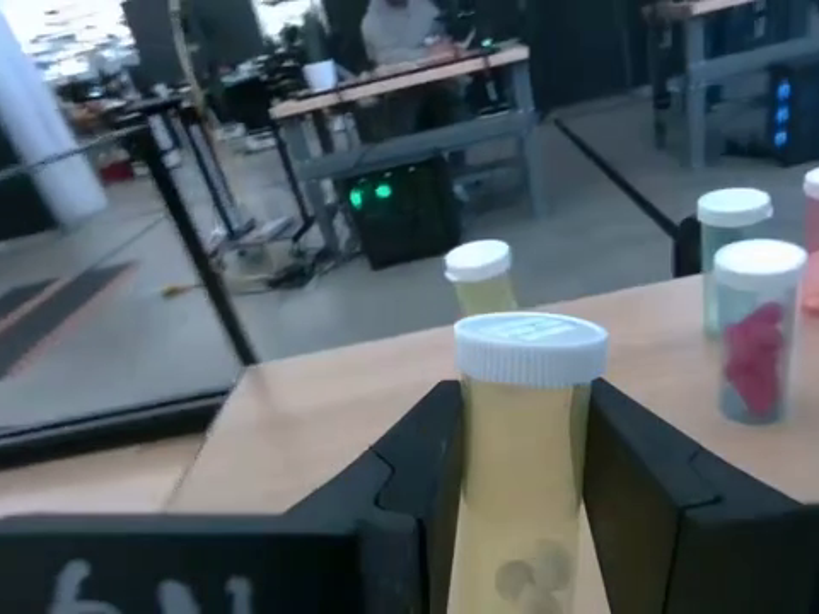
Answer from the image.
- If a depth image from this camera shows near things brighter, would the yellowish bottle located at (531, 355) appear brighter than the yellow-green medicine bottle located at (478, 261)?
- yes
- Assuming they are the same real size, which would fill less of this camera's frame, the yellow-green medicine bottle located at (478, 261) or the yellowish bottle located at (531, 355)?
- the yellow-green medicine bottle
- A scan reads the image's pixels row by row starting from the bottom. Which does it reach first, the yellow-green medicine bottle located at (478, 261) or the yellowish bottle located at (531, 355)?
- the yellowish bottle
